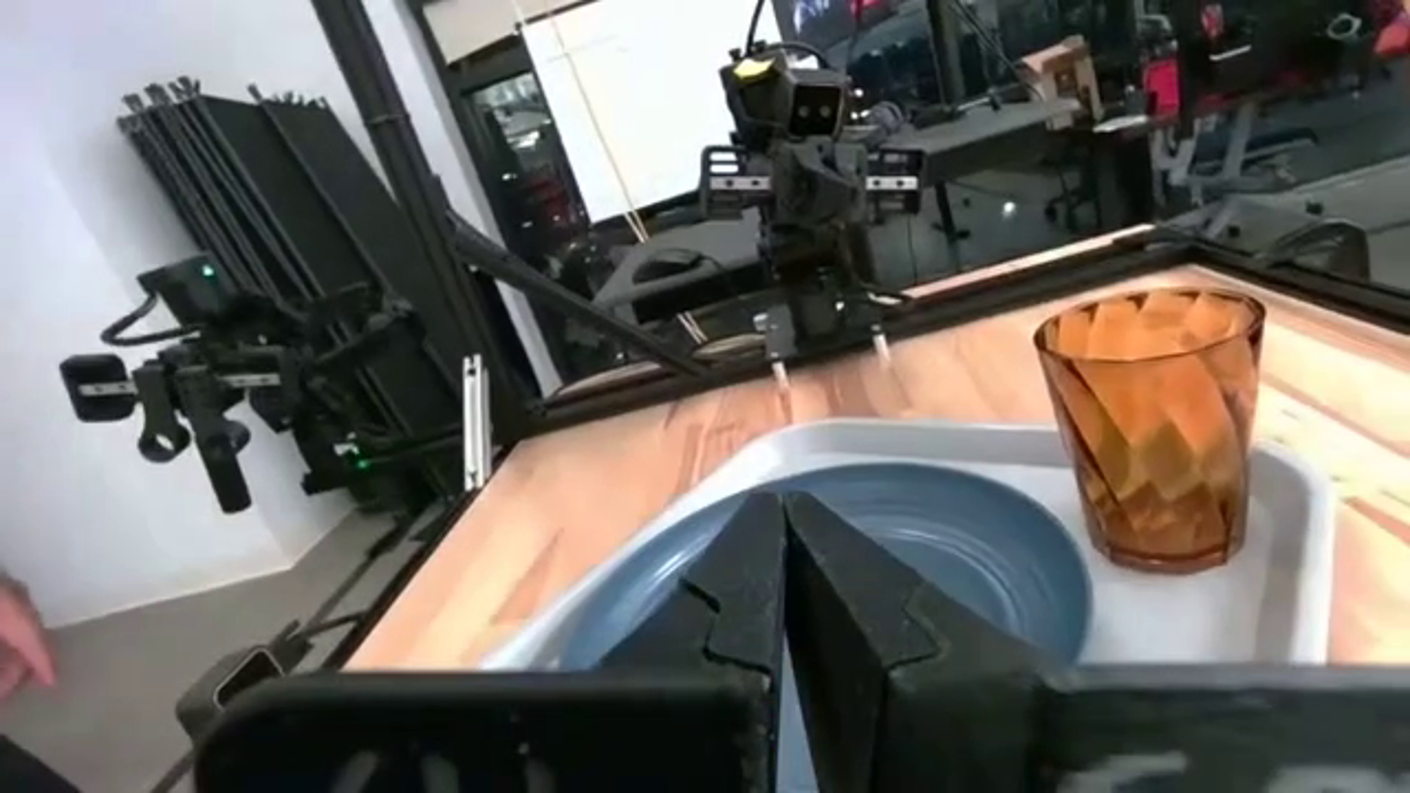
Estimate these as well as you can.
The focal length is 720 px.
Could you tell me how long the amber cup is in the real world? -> about 13.5 cm
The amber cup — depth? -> about 29.8 cm
